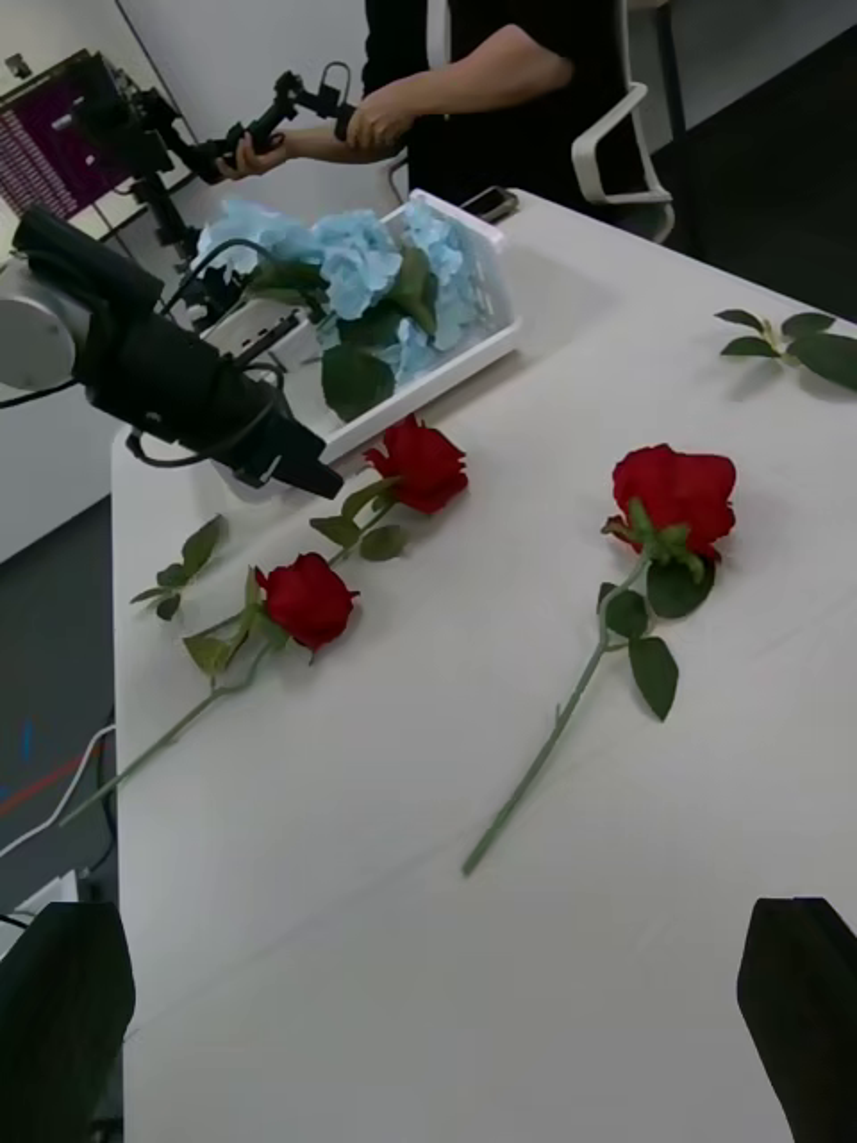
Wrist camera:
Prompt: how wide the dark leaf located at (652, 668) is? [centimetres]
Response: Approx. 2.9 centimetres

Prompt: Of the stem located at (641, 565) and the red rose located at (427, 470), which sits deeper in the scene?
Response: The red rose

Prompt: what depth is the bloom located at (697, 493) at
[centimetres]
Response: Approx. 45.5 centimetres

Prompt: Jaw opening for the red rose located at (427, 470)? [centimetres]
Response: Approx. 8.4 centimetres

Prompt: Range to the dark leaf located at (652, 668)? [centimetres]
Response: Approx. 44.0 centimetres

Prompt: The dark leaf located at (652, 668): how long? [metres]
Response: Approx. 0.045 metres

